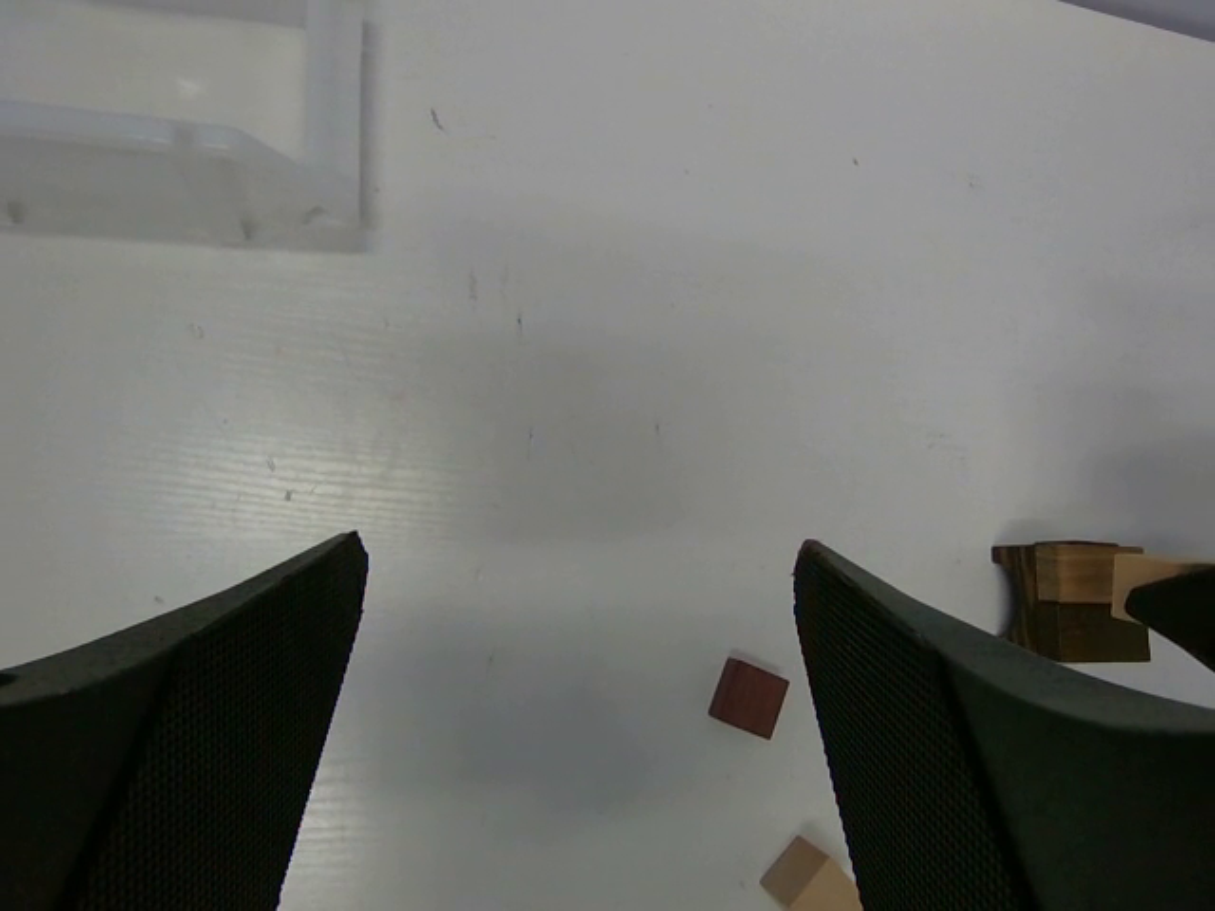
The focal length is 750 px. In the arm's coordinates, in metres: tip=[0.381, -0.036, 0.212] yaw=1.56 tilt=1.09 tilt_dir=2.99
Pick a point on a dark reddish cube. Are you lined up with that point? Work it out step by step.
Dark reddish cube: at (750, 697)
Where the gripper would land if lowered straight down: (479, 576)
Error right in the picture ≈ 0.130 m
Error up in the picture ≈ -0.055 m
Picture right, in the arm's axes = (cos(yaw), sin(yaw)) = (cos(1.56), sin(1.56)) = (0.011, 1.000)
Picture up, in the arm's axes = (-sin(yaw), cos(yaw)) = (-1.000, 0.011)
Move = error right * picture right + error up * picture up = 0.130 * (0.011, 1.000) + (-0.055) * (-1.000, 0.011) = (0.056, 0.129) m
Target = tip + move = (0.381, -0.036) + (0.056, 0.129) = (0.437, 0.093) m
Distance to move = sqrt(0.056^2 + 0.129^2) = 0.141 m
Lined up (within 0.02 m)? 0.141 >= 0.02, so no
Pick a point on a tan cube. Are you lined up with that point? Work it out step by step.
Tan cube: at (807, 875)
Where the gripper would land if lowered straight down: (479, 576)
Error right in the picture ≈ 0.152 m
Error up in the picture ≈ -0.133 m
Picture right, in the arm's axes = (cos(yaw), sin(yaw)) = (cos(1.56), sin(1.56)) = (0.011, 1.000)
Picture up, in the arm's axes = (-sin(yaw), cos(yaw)) = (-1.000, 0.011)
Move = error right * picture right + error up * picture up = 0.152 * (0.011, 1.000) + (-0.133) * (-1.000, 0.011) = (0.135, 0.151) m
Target = tip + move = (0.381, -0.036) + (0.135, 0.151) = (0.516, 0.115) m
Distance to move = sqrt(0.135^2 + 0.151^2) = 0.203 m
Lined up (within 0.02 m)? 0.203 >= 0.02, so no
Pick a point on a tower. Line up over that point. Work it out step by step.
Tower: at (1067, 598)
Where the gripper would land if lowered straight down: (479, 576)
Error right in the picture ≈ 0.291 m
Error up in the picture ≈ -0.007 m
Picture right, in the arm's axes = (cos(yaw), sin(yaw)) = (cos(1.56), sin(1.56)) = (0.011, 1.000)
Picture up, in the arm's axes = (-sin(yaw), cos(yaw)) = (-1.000, 0.011)
Move = error right * picture right + error up * picture up = 0.291 * (0.011, 1.000) + (-0.007) * (-1.000, 0.011) = (0.010, 0.291) m
Target = tip + move = (0.381, -0.036) + (0.010, 0.291) = (0.391, 0.255) m
Distance to move = sqrt(0.010^2 + 0.291^2) = 0.291 m
Lined up to begin with (within 0.02 m)? 0.291 >= 0.02, so no
